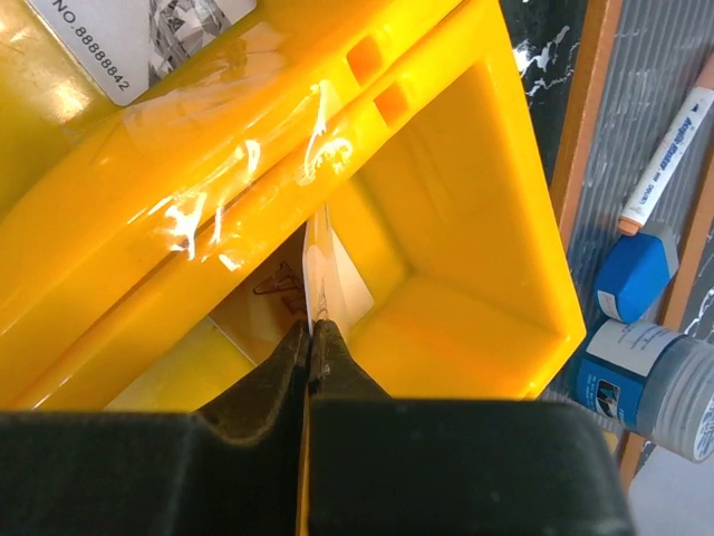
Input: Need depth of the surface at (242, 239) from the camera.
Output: That's 80 mm.
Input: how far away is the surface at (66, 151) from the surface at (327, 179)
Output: approx 86 mm
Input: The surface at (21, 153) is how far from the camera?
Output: Depth: 123 mm.
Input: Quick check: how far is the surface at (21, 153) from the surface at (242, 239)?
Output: Estimated: 85 mm.
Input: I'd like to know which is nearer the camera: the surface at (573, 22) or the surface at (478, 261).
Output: The surface at (478, 261), it seems.
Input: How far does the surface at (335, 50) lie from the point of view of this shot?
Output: 84 mm from the camera.
